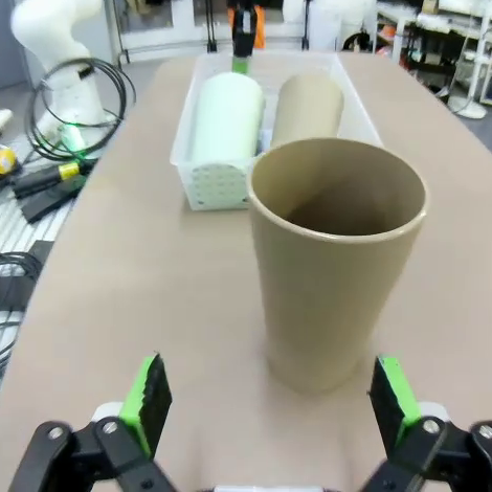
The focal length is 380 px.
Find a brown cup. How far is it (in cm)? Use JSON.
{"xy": [338, 208], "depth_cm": 22.9}
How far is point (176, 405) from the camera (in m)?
0.25
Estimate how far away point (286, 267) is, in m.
0.17
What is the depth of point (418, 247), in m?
0.37
